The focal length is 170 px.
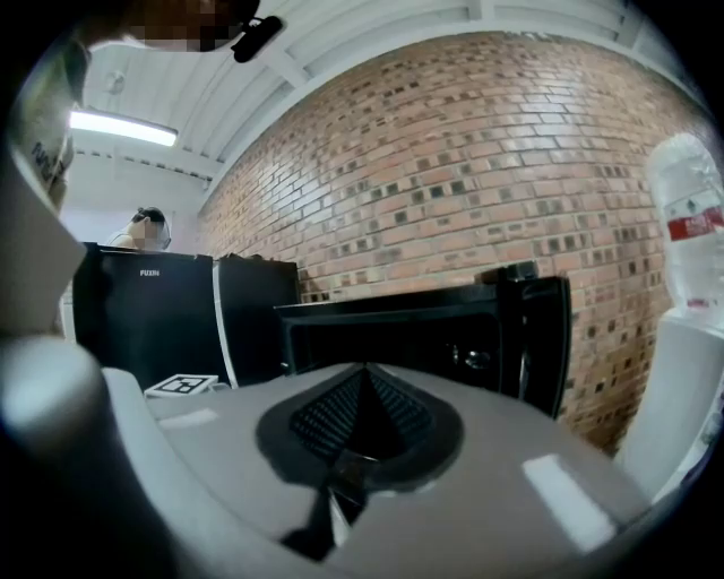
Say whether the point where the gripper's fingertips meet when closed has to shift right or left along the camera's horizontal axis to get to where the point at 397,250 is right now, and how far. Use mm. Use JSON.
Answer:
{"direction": "right", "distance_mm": 115}

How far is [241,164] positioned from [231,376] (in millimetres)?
1657

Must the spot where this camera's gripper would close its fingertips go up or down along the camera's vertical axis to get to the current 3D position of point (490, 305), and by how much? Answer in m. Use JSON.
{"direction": "up", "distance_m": 0.030}

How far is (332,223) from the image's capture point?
2.263 ft

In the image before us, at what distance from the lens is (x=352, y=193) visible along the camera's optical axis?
2.112 ft

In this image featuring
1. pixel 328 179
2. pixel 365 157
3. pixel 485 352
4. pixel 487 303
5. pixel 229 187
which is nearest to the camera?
pixel 487 303

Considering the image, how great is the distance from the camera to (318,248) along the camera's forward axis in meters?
0.726

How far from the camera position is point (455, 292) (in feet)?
0.571

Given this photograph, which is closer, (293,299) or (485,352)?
(485,352)

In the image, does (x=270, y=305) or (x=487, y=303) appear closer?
(x=487, y=303)

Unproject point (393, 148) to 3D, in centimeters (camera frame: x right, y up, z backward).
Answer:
(10.5, 53.0, -55.9)

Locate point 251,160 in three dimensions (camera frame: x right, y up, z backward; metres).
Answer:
(-0.916, 0.999, -1.035)

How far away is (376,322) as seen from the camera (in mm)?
214

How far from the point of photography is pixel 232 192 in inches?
45.95

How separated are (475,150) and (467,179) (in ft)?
0.399

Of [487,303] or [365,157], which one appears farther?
[365,157]

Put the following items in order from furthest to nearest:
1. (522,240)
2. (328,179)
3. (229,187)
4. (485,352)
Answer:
(229,187) → (328,179) → (522,240) → (485,352)

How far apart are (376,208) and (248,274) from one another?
0.526 m

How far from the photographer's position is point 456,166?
18.46 inches

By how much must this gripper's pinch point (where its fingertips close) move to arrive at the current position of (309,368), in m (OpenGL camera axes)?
(-0.100, -0.105, -0.189)

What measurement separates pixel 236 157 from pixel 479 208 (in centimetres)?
200.1

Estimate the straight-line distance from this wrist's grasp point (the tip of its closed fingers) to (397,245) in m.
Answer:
0.516

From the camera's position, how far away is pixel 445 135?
0.471 meters

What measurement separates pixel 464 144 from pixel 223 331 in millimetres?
1027

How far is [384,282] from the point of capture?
23.69 inches

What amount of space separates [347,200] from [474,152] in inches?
19.92

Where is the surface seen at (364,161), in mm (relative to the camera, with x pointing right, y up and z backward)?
(-5, 507, -613)
